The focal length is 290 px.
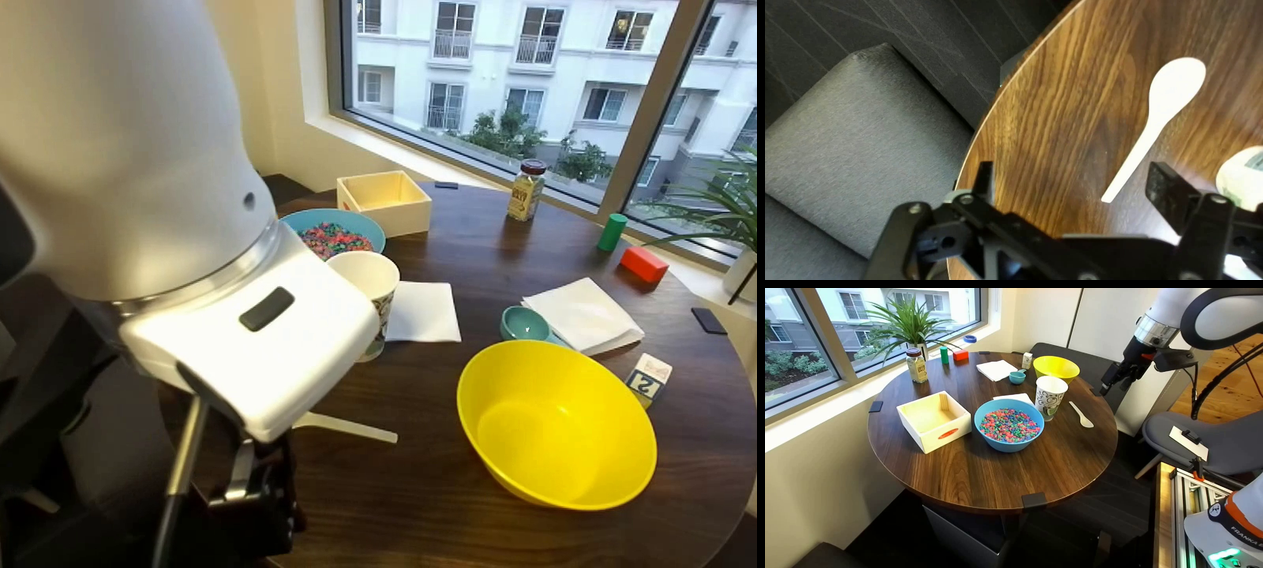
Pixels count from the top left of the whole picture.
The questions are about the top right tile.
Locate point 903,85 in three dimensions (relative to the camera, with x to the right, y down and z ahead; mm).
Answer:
(-399, -196, 1009)

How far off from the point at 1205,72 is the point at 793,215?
1378 millimetres

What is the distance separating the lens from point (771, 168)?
39.97 inches

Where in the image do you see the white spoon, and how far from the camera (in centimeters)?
(1155, 124), 23.8 centimeters

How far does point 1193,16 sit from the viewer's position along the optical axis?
0.664ft

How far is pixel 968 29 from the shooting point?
119.1cm

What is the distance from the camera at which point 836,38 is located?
3.952 feet

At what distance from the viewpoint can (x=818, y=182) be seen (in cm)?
104.1

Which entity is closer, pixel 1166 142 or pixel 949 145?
pixel 1166 142

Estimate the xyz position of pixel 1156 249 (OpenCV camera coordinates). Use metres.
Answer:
(0.044, 0.034, 0.090)

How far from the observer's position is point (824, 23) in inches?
46.29

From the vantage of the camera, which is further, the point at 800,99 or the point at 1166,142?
the point at 800,99

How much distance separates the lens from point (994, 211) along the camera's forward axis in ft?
0.347

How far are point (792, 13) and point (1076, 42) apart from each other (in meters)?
1.411

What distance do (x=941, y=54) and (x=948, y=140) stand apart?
16.20 inches

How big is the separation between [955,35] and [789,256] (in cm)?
104.2

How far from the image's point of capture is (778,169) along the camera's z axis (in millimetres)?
1016

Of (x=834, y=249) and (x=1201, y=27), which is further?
(x=834, y=249)
